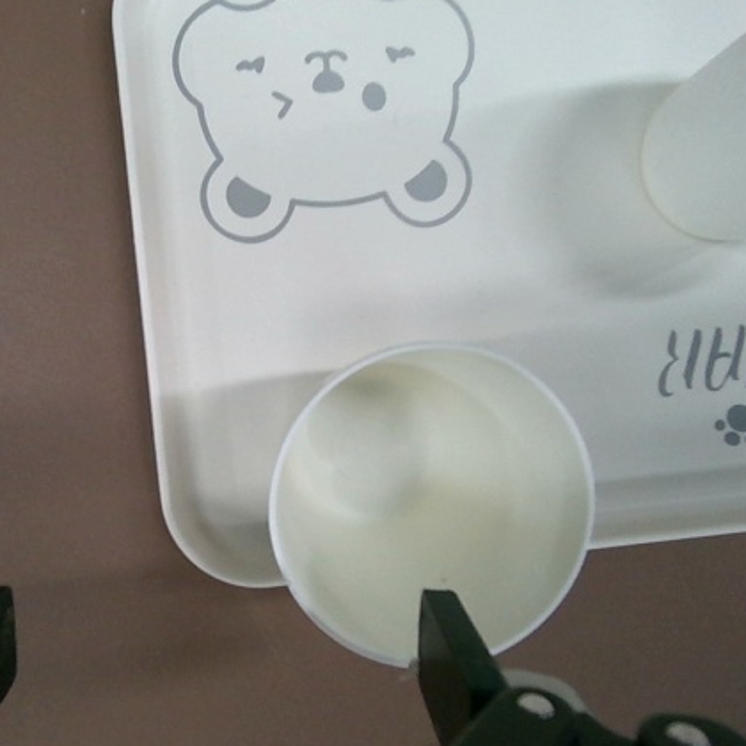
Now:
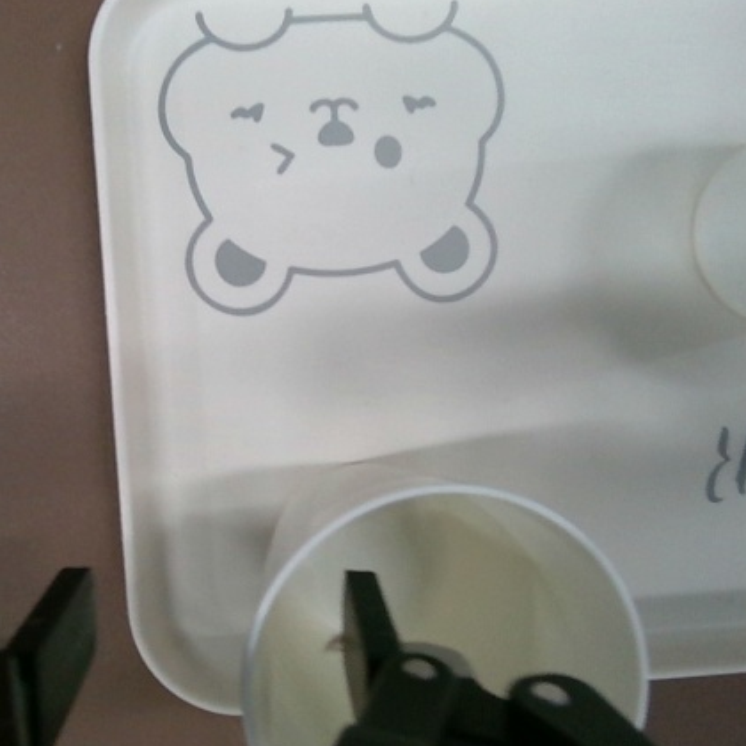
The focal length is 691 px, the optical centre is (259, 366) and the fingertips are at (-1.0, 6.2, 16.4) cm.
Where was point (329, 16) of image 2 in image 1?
out of view
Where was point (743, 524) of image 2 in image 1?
[690, 415]
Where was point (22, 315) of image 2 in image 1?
[58, 249]
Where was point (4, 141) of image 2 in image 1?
[38, 95]
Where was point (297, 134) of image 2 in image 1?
[294, 82]
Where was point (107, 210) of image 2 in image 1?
[132, 153]
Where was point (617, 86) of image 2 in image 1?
[572, 33]
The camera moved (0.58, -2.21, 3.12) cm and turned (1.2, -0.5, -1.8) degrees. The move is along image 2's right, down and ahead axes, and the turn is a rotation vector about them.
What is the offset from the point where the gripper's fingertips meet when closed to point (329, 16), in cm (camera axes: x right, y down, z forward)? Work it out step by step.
Same point in image 1: out of view, so can't triangulate
Estimated depth ≈ 20.5 cm
Right of the camera = (x - centre x) · depth / focal length = (329 - 259) · 20.5 / 691 = 2.1 cm
Down from the camera = (y - centre y) · depth / focal length = (16 - 366) · 20.5 / 691 = -10.4 cm
Offset = (right, down, depth) - fingertips = (2.1, -10.4, 20.5) - (-1.0, 6.2, 16.4) = (3.1, -16.6, 4.1) cm
Is that point where the fingertips would close? no
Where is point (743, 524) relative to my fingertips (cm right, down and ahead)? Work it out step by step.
Same point in image 1: (690, 415)
Lens distortion: small
Without the rotation = (690, 415) rotated by (-1.2, 0.5, 1.8) degrees = (697, 444)
Shift in y = 444 - 524 = -80 px
Pixels from centre = 444 - 366 = 78 px
Depth = (focal length · move down - pixels from centre · move ahead) / shift = (691 · (-2.21) - 78 · 3.12) / (-80) = (-1527.11 - 243.36) / (-80) = -1770.47 / (-80) = 22.1 cm
Right of the camera ≈ 15.7 cm
Down from the camera ≈ 5.1 cm
Offset = (right, down, depth) - fingertips = (15.7, 5.1, 22.1) - (-1.0, 6.2, 16.4) = (16.7, -1.1, 5.7) cm
Is that point where the fingertips would close? no
